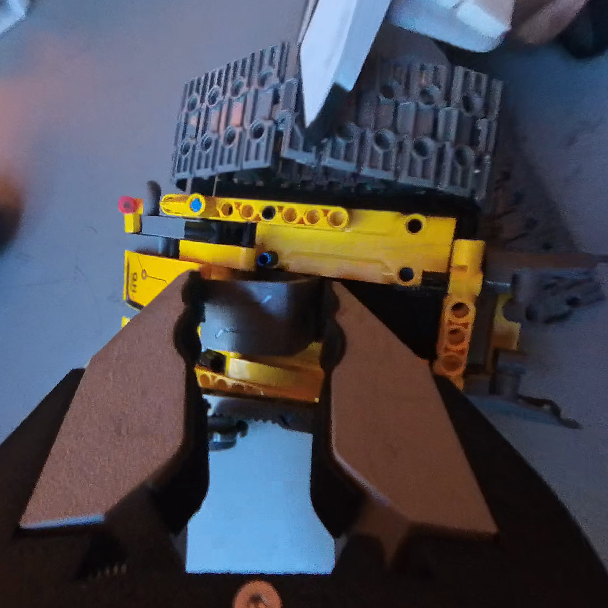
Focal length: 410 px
Prompt: I'm wondering how far point (x=299, y=423) is from point (x=184, y=129). I need it in meters.
Response: 0.115 m.

Prompt: Depth reading at point (x=160, y=427)? I need it in meters.
Response: 0.075 m.

Prompt: What's the distance from my viewpoint to point (x=48, y=172)? I need it in meters.
Response: 0.261 m.

Prompt: What depth does the camera see point (x=493, y=274) at? I need it in meters.
Response: 0.138 m.

Prompt: Point (x=388, y=183) — depth? I need it in meters.
Response: 0.134 m.

Prompt: What's the distance from my viewpoint to point (x=575, y=29)? I need it in meters.
Response: 0.184 m.

Prompt: I'd like the distance from the camera to point (x=184, y=129). I need it in meters.
Response: 0.150 m.

